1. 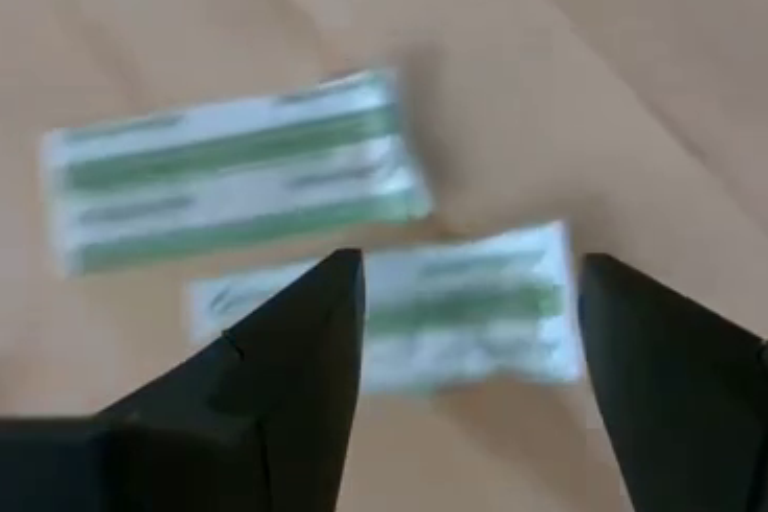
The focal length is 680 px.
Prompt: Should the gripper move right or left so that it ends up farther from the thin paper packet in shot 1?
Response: Right.

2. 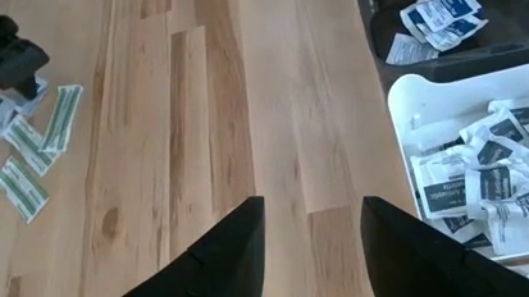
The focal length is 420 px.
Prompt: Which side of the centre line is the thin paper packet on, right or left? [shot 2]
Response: Right.

